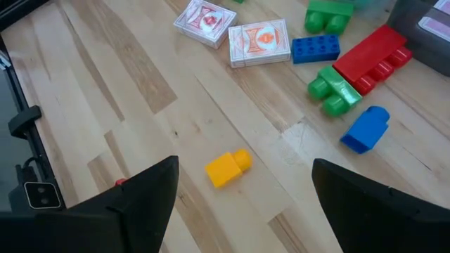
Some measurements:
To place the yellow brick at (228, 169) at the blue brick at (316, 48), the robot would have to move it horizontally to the right in the image.
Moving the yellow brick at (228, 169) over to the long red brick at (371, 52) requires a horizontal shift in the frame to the right.
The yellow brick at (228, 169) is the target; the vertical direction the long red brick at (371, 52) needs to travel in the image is down.
